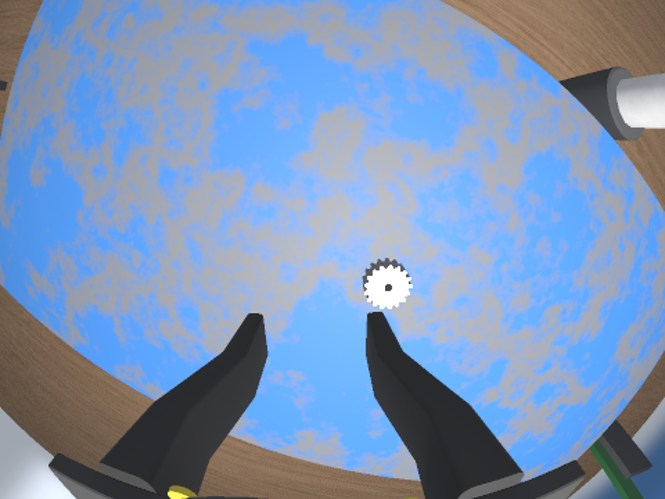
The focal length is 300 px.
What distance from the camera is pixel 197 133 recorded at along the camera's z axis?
0.233 m

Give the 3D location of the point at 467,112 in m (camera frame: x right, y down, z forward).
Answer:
(0.120, -0.121, 0.225)

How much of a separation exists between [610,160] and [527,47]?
3.545 ft

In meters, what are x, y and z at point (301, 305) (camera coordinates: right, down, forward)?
(-0.030, 0.054, 0.279)

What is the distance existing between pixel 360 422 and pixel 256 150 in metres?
0.329

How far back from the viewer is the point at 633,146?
0.923 meters

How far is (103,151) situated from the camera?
235 mm

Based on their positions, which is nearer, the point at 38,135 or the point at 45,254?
the point at 38,135

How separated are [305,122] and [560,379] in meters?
0.471

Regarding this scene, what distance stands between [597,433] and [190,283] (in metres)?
0.834

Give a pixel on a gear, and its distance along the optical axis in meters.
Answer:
(384, 277), 0.249 meters

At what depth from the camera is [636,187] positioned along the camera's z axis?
234 mm

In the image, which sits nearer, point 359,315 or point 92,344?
point 359,315

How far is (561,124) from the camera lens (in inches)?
8.72

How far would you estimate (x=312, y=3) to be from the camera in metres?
0.198

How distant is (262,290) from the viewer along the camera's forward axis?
0.275 m

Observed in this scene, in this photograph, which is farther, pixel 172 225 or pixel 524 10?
pixel 524 10

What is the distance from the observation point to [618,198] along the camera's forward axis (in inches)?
9.44
